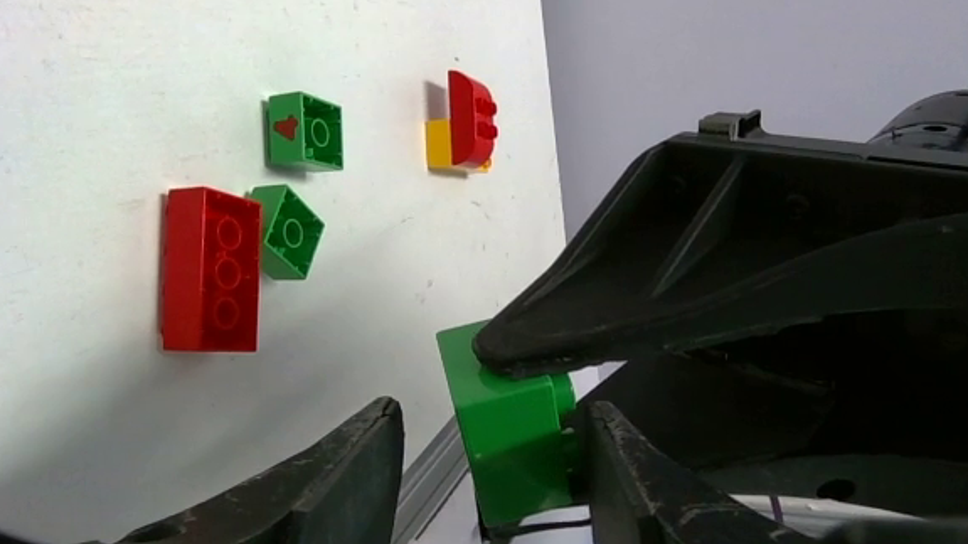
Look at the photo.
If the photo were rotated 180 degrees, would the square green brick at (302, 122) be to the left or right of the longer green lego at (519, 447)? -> right
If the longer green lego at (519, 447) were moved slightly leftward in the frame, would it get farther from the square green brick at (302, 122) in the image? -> no
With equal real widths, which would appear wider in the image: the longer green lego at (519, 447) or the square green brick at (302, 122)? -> the longer green lego
